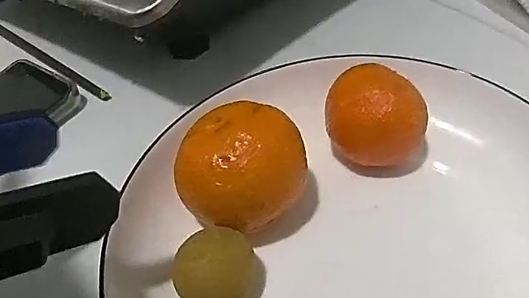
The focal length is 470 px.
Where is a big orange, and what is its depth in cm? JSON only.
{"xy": [240, 162], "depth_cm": 14.0}
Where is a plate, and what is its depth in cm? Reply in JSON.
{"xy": [477, 278], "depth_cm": 14.3}
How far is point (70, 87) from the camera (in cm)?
23.5
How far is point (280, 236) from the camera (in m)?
0.163
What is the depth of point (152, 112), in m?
0.229
